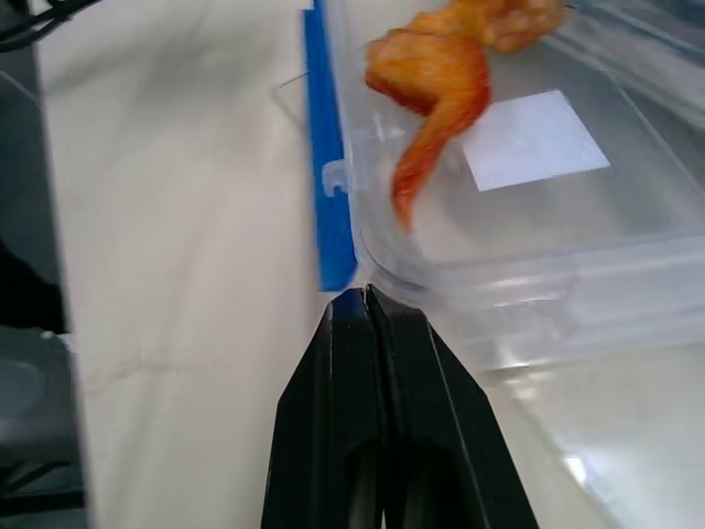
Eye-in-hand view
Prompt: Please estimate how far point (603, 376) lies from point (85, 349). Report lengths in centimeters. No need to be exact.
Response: 22 centimeters

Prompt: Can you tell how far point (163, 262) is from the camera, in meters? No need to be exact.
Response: 0.23 meters

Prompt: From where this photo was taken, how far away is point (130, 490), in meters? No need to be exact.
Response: 0.17 meters

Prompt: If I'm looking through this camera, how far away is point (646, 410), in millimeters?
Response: 145 millimeters

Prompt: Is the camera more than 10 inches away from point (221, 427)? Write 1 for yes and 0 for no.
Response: 0

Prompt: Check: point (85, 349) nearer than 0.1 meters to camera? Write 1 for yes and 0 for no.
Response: 0

